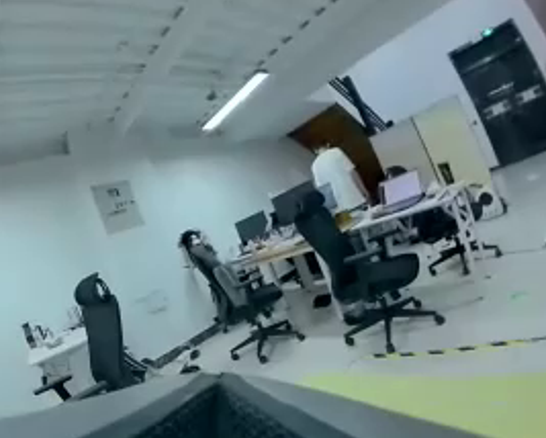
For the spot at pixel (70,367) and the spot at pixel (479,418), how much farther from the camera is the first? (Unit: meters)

approximately 1.80 m

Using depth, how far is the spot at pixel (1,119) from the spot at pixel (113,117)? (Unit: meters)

approximately 1.30 m

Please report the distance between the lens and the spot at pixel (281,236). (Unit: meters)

approximately 3.32 m

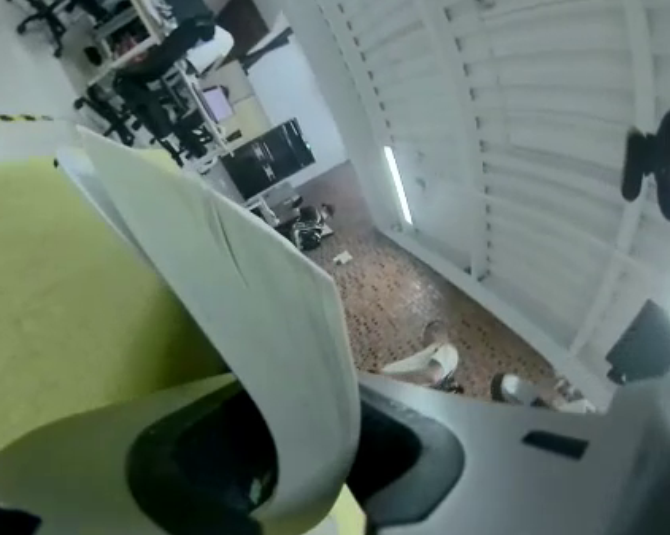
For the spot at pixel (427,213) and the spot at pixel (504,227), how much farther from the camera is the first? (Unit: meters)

approximately 1.19 m

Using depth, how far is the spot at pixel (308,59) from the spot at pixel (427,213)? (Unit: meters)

approximately 2.99 m

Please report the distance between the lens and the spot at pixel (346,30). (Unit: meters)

approximately 2.37 m

